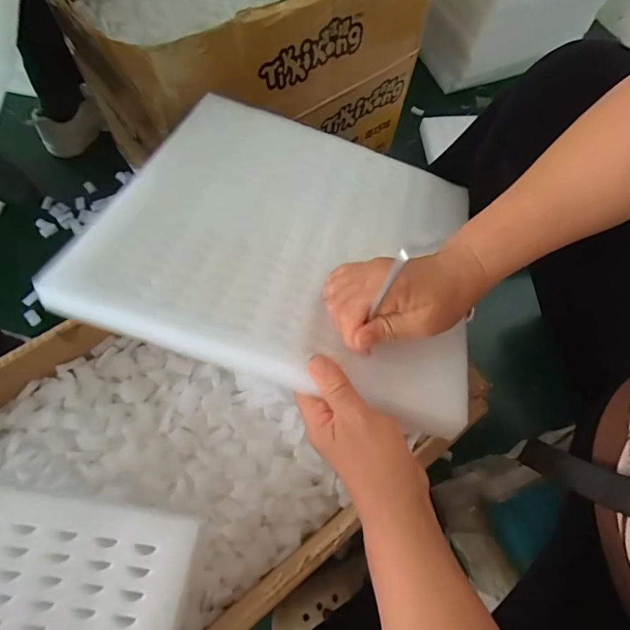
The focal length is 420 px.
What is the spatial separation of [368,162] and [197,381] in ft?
1.050

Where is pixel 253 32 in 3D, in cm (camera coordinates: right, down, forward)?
(-7.3, -33.6, 49.8)

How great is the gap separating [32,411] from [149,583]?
0.225 m

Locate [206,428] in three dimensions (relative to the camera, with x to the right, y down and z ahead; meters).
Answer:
(-0.112, 0.117, 0.429)

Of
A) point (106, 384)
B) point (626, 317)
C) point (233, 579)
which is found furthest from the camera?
point (626, 317)

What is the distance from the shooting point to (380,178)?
19.35 inches

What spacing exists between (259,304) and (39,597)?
262 millimetres

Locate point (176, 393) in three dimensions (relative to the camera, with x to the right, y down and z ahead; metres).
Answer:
(-0.146, 0.083, 0.440)

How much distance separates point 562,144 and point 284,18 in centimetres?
37.0

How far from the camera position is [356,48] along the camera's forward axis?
0.624 m

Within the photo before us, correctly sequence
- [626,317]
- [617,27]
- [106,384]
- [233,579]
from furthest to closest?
1. [617,27]
2. [626,317]
3. [106,384]
4. [233,579]

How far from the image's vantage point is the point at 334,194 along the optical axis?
0.459 m

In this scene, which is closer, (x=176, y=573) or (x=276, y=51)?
(x=176, y=573)

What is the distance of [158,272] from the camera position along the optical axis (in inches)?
13.88

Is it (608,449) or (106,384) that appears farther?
(106,384)

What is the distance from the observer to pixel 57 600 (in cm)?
29.6

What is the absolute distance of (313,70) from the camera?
60.4 centimetres

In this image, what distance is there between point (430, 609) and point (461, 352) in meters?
0.177

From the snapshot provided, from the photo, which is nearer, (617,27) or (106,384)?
(106,384)

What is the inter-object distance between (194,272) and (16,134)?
0.753 m

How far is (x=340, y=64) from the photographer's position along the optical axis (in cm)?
62.4

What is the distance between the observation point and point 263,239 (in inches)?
15.92

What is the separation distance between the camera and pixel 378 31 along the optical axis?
0.629 meters
